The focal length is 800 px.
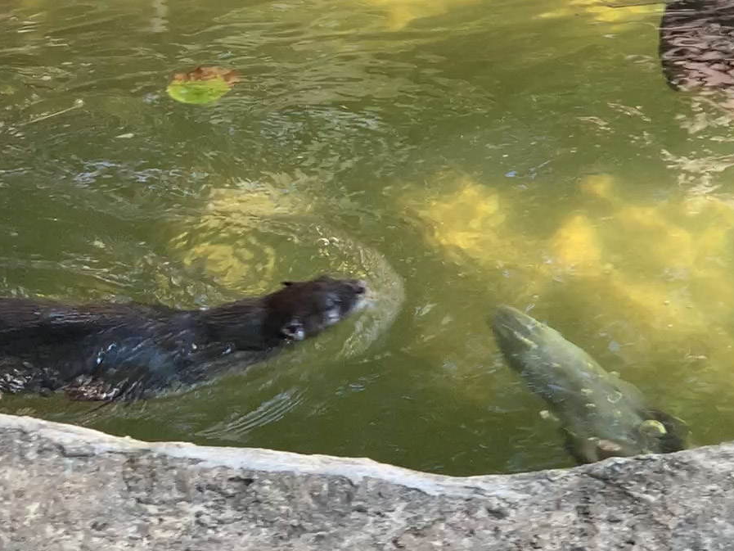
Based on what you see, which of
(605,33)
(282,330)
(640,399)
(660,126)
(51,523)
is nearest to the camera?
(51,523)

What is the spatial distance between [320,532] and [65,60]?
406 centimetres

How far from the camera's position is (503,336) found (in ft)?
9.86

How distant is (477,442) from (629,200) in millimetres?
1619

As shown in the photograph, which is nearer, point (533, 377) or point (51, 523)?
point (51, 523)

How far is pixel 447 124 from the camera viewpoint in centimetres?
431

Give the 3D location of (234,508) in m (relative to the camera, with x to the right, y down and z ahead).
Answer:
(-0.30, 0.53, 1.83)

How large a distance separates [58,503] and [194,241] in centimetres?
198

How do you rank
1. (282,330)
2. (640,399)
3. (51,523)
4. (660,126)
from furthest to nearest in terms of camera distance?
1. (660,126)
2. (282,330)
3. (640,399)
4. (51,523)

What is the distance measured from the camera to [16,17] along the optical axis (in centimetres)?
540

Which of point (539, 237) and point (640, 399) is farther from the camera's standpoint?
point (539, 237)

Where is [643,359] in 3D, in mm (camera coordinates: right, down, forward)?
(1031, 311, 3010)

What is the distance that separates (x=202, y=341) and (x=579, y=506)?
5.79 ft

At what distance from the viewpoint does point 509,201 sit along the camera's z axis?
149 inches

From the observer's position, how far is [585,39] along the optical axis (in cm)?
500

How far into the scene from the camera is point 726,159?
3.92 metres

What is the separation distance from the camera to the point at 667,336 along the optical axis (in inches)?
122

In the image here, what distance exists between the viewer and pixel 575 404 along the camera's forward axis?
105 inches

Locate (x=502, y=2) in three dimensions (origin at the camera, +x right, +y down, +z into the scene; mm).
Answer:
(920, -1863, 5507)

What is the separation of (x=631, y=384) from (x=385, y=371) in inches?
34.7

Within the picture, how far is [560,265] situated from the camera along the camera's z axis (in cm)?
343

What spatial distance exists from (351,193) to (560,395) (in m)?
1.59

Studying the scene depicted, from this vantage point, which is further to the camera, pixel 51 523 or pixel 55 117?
pixel 55 117
